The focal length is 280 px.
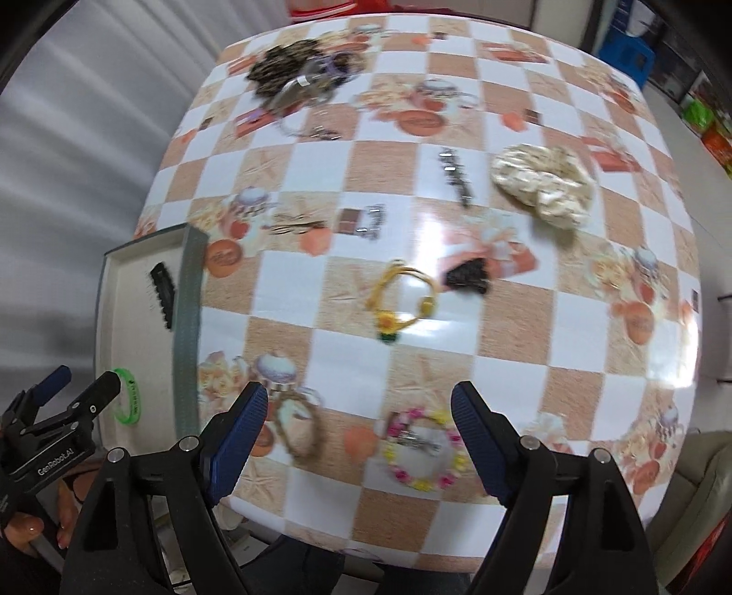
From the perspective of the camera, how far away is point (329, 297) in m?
0.23

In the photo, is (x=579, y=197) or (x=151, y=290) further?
(x=151, y=290)

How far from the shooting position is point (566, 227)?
0.17 meters

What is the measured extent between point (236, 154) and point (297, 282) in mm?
197

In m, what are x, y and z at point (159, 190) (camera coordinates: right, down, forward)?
(-0.295, -0.182, 0.311)

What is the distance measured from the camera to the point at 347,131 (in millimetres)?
253

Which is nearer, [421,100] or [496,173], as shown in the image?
[496,173]

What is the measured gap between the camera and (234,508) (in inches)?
8.87

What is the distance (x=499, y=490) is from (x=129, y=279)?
447mm

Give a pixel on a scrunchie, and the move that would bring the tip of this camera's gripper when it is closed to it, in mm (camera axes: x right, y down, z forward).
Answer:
[542, 186], offset (148, -139, 46)

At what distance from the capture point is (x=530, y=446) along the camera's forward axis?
0.07 metres

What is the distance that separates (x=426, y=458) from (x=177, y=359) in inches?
9.39

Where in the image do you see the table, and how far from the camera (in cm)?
(458, 357), 20.7 cm

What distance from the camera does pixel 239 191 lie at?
271 millimetres

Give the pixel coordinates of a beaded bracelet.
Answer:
(423, 451)

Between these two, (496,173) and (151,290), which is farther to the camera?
(151,290)

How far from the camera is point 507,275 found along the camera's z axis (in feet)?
0.68

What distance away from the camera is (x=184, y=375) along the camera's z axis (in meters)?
0.23

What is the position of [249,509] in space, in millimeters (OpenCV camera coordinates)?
(-112, 202, 222)

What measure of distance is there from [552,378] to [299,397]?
8.45 inches
